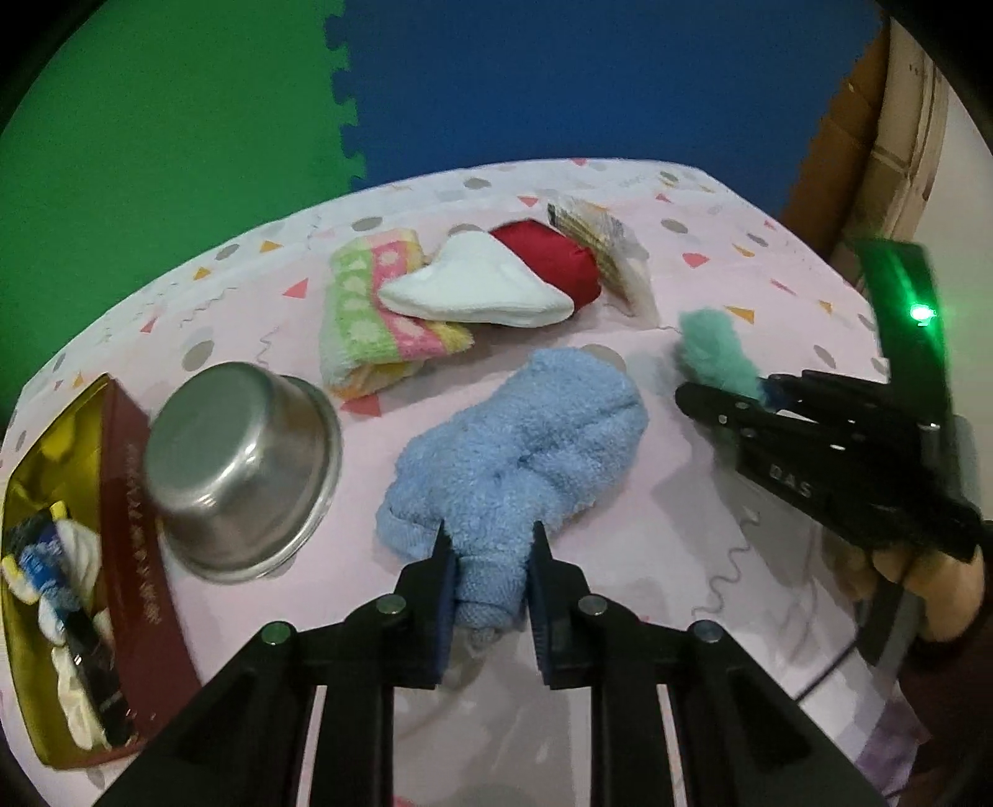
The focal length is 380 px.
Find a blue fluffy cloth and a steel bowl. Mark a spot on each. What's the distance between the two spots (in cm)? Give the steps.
Blue fluffy cloth: pixel (535, 452), depth ≈ 12.4 cm
Steel bowl: pixel (242, 455), depth ≈ 14.0 cm
Difference in the image plane ≈ 12.2 cm
Depth difference = 14.0 - 12.4 = 1.6 cm
Total distance = √(difference in the image plane² + depth difference²) = √(12.2² + 1.6²) = 12.3 cm
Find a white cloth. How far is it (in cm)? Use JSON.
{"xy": [477, 281], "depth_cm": 17.5}
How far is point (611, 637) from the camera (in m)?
0.06
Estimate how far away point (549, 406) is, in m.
0.12
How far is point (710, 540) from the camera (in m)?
0.16
